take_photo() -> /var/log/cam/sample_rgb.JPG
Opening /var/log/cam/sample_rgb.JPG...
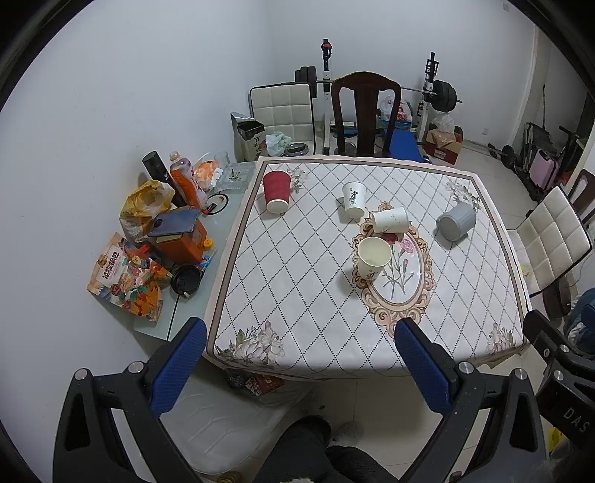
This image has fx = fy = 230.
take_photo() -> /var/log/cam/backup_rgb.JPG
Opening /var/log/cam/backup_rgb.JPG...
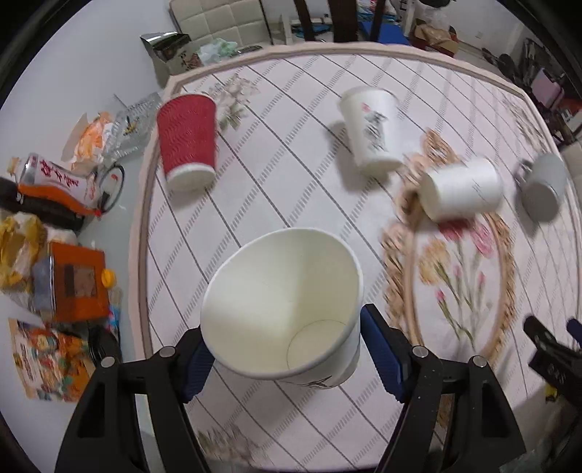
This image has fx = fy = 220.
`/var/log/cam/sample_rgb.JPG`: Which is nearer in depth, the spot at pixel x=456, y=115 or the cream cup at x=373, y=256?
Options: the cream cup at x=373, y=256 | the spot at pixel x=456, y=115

the cream cup at x=373, y=256

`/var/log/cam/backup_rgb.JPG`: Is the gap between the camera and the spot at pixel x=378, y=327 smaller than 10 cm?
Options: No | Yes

Yes

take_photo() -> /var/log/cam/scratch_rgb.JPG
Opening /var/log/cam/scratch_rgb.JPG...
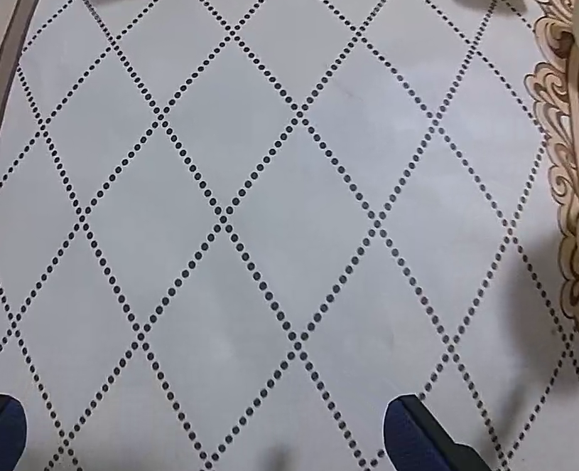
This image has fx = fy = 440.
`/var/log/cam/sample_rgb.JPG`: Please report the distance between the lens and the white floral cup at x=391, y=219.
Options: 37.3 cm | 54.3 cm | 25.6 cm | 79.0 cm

54.3 cm

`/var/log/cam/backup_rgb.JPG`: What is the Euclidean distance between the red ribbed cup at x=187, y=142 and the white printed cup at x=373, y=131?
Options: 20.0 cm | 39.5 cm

20.0 cm

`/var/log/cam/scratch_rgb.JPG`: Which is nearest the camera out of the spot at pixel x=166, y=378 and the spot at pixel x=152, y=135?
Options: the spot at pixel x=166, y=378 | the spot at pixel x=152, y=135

the spot at pixel x=166, y=378

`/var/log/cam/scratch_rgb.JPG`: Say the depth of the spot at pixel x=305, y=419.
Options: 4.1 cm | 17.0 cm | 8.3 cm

17.0 cm

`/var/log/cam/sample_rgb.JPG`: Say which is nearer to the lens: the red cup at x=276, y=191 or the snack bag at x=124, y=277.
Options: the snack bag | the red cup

the snack bag

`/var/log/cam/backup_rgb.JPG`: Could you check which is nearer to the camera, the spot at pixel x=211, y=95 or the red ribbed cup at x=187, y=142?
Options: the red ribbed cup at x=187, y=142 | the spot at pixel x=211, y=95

the red ribbed cup at x=187, y=142

